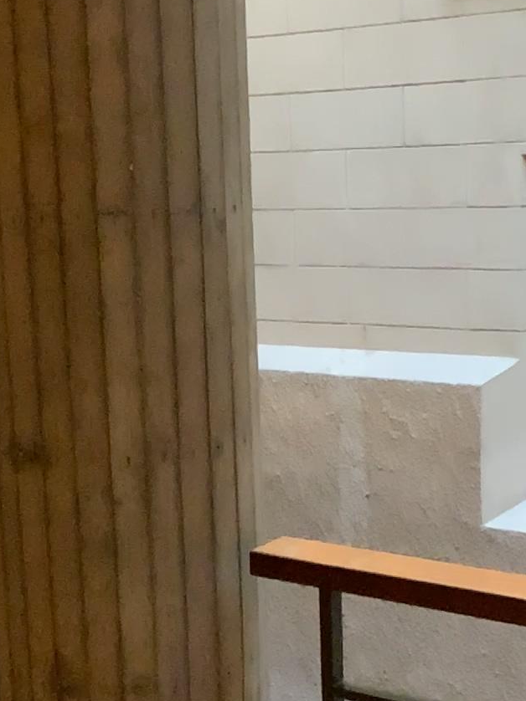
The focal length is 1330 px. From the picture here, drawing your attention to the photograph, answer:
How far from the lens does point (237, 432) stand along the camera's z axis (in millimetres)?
2438

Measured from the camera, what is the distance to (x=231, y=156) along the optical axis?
2398 millimetres

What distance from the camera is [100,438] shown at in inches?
91.6

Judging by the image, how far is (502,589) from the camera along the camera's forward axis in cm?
220

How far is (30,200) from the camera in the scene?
227cm

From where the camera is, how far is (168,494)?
7.77ft

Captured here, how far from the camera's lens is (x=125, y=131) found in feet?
7.37

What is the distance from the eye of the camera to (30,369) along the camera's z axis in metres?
2.32

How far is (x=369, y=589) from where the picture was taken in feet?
7.64
